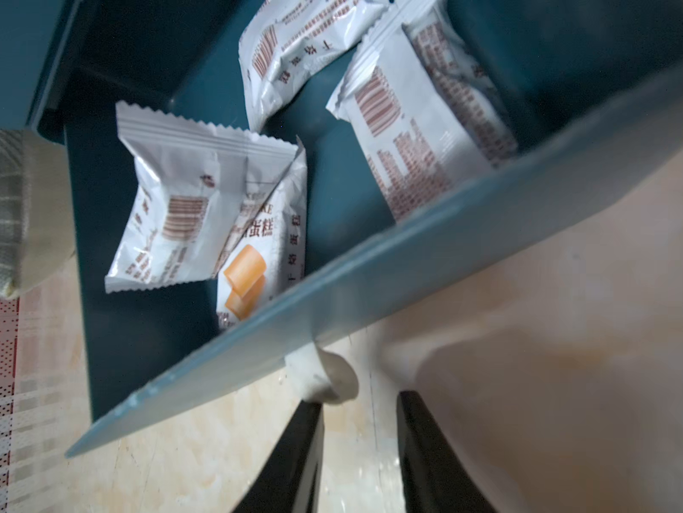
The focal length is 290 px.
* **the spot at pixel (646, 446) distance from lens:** 2.7 in
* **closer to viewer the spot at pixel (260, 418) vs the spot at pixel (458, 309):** the spot at pixel (458, 309)
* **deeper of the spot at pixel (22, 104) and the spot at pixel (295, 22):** the spot at pixel (22, 104)
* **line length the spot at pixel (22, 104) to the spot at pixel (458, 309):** 8.1 in
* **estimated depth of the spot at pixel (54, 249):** 7.2 in
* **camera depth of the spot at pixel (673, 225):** 2.6 in
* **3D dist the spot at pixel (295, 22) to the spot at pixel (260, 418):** 6.7 in
